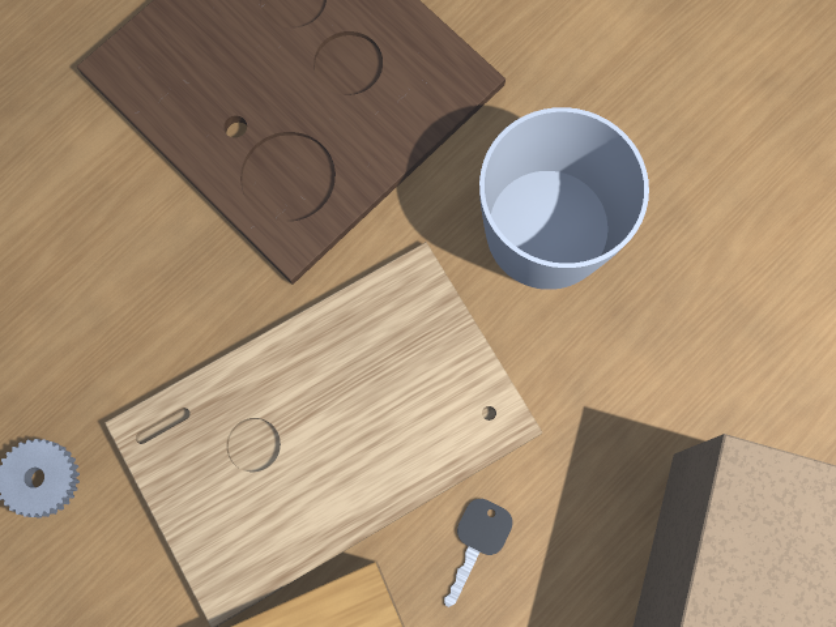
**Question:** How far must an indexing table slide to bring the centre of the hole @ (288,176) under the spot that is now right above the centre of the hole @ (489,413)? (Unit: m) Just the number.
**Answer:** 0.159

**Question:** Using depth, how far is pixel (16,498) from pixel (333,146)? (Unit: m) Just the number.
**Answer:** 0.234

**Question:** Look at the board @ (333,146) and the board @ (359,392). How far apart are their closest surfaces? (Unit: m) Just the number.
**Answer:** 0.017

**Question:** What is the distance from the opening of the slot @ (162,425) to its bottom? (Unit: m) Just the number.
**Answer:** 0.006

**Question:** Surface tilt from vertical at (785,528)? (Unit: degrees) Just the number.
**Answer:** 90

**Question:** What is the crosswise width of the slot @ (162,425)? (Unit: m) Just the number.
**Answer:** 0.006

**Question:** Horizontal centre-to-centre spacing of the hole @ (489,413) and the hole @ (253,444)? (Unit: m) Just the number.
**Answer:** 0.116

